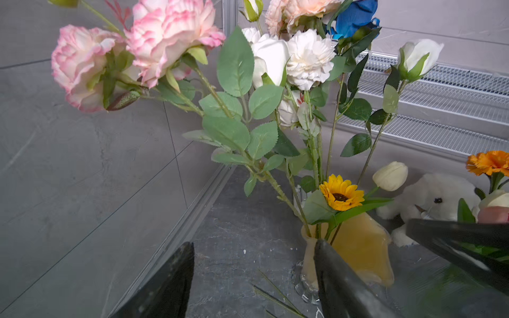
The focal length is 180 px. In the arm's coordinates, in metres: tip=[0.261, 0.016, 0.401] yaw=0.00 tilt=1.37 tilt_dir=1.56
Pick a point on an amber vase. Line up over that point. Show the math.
Amber vase: pixel (360, 247)
Where the gripper would land: below the image
Gap right in the image ≈ 0.209 m
Gap up in the image ≈ 0.108 m
Image right, in the arm's axes = (cos(yaw), sin(yaw)) = (cos(0.00), sin(0.00)) = (1.000, 0.000)
Image up, in the arm's axes = (-sin(yaw), cos(yaw)) = (0.000, 1.000)
Move = gap right × image right + gap up × image up = 0.209 × (1.000, 0.000) + 0.108 × (0.000, 1.000) = (0.209, 0.108) m
Target = tip + move = (0.261, 0.016) + (0.209, 0.108) = (0.470, 0.124) m
Distance to move = √(0.209² + 0.108²) = 0.235 m
Lined up before the move (within 0.02 m)? 0.235 ≥ 0.02, so no
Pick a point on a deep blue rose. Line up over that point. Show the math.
Deep blue rose: pixel (355, 16)
Where the gripper would land: below the image
Gap right in the image ≈ 0.132 m
Gap up in the image ≈ 0.259 m
Image right, in the arm's axes = (cos(yaw), sin(yaw)) = (cos(0.00), sin(0.00)) = (1.000, 0.000)
Image up, in the arm's axes = (-sin(yaw), cos(yaw)) = (0.000, 1.000)
Move = gap right × image right + gap up × image up = 0.132 × (1.000, 0.000) + 0.259 × (0.000, 1.000) = (0.132, 0.259) m
Target = tip + move = (0.261, 0.016) + (0.132, 0.259) = (0.393, 0.275) m
Distance to move = √(0.132² + 0.259²) = 0.291 m
Lined up before the move (within 0.02 m)? 0.291 ≥ 0.02, so no
